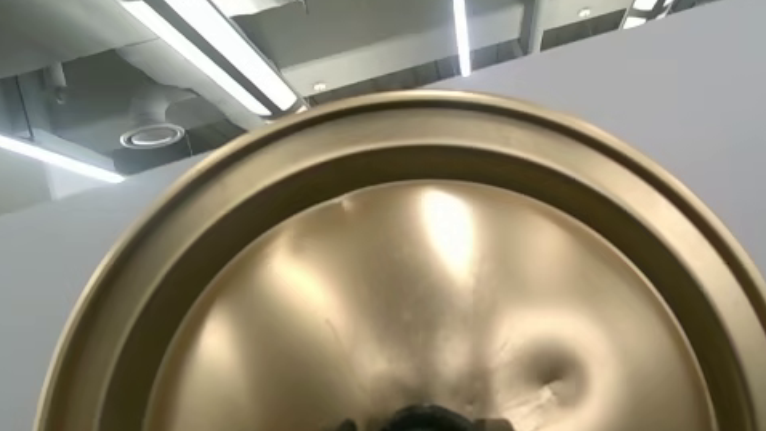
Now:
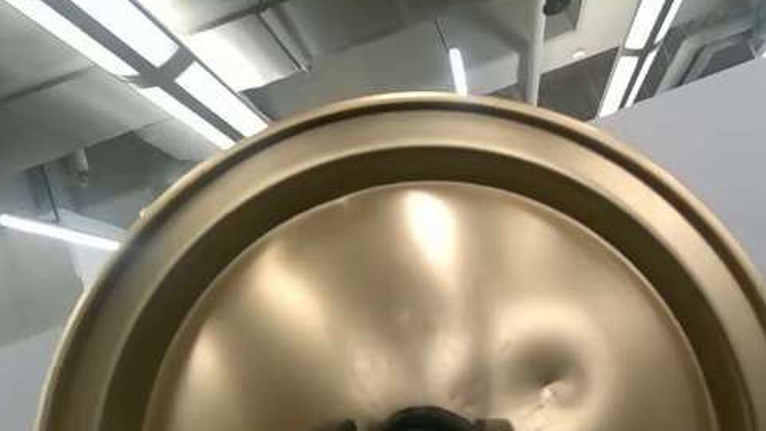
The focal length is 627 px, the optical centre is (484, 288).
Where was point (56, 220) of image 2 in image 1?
[31, 138]
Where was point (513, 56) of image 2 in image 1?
[518, 9]
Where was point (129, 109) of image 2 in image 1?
[110, 24]
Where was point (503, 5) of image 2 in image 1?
out of view
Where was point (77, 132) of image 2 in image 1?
[54, 44]
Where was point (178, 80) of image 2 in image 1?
out of view
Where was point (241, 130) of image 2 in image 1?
[231, 60]
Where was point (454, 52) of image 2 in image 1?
out of view
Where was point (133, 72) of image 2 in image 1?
out of view
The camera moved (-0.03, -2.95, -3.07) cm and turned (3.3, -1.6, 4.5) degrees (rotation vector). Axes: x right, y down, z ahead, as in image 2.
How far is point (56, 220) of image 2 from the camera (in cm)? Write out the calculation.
In image 1: (31, 138)
Lens distortion: small
Corrected for the turn = (31, 138) rotated by (-3.3, 1.6, -4.5) degrees = (53, 212)
Shift in y = 212 - 220 = -8 px, too small to triangulate
Depth by eye: about 254.6 cm
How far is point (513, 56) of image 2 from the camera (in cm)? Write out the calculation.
In image 1: (518, 9)
Lens distortion: small
Corrected for the turn = (518, 9) rotated by (-3.3, 1.6, -4.5) degrees = (514, 48)
Shift in y = 48 - 56 = -8 px, too small to triangulate
Depth by eye: about 277.3 cm
